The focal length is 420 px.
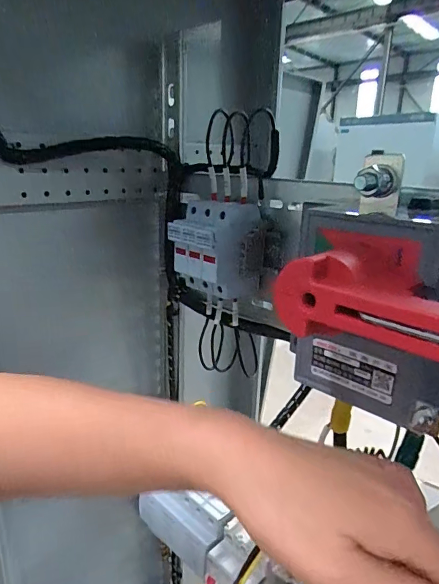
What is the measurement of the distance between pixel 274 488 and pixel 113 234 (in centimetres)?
31.2

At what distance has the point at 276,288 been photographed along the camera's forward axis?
0.667 ft

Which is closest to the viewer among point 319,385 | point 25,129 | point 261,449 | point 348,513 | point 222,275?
point 348,513

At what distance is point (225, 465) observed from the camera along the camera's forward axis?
21.8cm

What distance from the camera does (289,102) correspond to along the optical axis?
0.634m

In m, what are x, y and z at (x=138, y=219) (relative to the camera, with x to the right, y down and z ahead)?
(-0.086, -0.076, 0.446)

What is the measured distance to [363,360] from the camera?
0.780ft

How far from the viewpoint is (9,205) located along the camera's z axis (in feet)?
1.158

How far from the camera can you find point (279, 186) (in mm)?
352

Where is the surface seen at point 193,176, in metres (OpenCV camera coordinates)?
(-0.025, -0.112, 0.411)

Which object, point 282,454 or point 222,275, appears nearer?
point 282,454

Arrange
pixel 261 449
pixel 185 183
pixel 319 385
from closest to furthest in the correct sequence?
pixel 261 449 → pixel 319 385 → pixel 185 183

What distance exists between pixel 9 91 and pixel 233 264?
261 mm

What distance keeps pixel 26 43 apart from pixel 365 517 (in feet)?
1.179

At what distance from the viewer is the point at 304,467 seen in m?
0.212

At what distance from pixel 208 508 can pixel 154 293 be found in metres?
0.239

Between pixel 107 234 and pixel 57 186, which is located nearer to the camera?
pixel 57 186

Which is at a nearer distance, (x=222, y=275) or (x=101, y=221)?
(x=222, y=275)

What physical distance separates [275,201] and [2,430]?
0.859 ft

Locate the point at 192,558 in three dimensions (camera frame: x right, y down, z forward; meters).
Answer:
(-0.028, 0.274, 0.431)

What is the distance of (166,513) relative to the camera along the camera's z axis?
442mm

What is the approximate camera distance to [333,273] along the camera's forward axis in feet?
0.652

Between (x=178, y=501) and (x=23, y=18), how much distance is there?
440 millimetres
